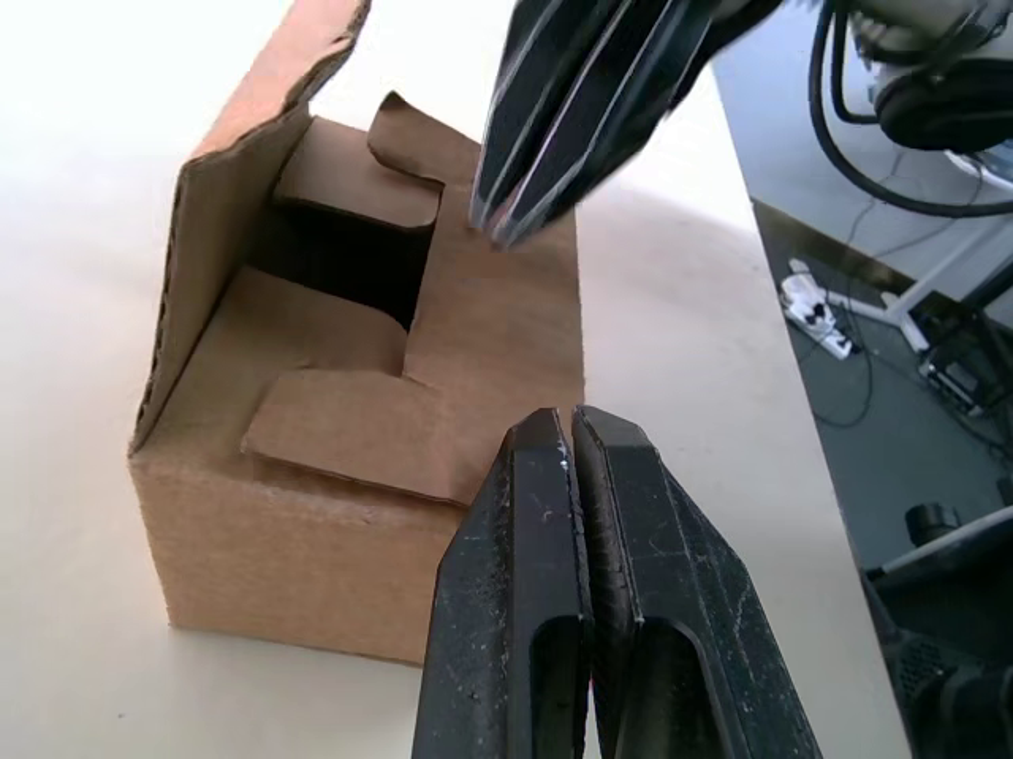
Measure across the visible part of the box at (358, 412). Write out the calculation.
True span ≈ 12.3 cm
Edge pixels: (317, 645), (412, 108)
Apparent span = √((412 − 317)² + (645 − 108)²) = 545 px
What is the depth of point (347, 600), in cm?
11.0
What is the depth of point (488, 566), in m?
0.064
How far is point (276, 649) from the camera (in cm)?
12.6
